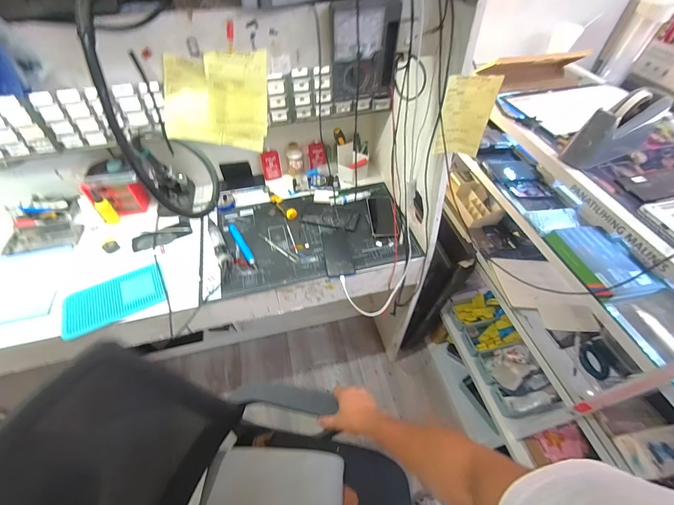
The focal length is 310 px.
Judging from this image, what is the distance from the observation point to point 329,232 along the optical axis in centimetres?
88.7

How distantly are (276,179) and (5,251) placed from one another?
74.7 cm

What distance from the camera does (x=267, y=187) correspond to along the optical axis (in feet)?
3.308

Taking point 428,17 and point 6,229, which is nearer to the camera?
point 428,17

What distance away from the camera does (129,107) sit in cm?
71.0

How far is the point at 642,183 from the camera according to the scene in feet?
1.866

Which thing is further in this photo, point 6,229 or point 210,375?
point 210,375

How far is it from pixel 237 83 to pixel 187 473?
0.765 meters

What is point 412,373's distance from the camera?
1367mm

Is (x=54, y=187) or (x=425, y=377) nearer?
(x=54, y=187)

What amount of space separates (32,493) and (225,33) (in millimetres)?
707

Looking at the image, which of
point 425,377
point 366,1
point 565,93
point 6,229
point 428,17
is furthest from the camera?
point 425,377

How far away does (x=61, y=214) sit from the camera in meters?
0.886

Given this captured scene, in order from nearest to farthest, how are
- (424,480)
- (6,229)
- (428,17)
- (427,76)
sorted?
1. (424,480)
2. (428,17)
3. (427,76)
4. (6,229)

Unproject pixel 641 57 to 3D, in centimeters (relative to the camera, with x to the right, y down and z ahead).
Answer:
(89.0, -57.0, 90.7)

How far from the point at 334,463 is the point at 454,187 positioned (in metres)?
0.967

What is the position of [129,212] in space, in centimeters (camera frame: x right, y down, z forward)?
(-61.2, -11.7, 91.5)

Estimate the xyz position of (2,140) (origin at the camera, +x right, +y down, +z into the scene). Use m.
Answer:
(-0.743, -0.249, 0.687)

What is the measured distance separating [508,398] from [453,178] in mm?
769

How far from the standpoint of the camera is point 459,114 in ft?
1.976

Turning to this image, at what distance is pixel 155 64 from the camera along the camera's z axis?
513mm

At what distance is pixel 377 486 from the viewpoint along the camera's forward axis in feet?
2.340

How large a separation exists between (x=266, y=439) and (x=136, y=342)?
40.1cm
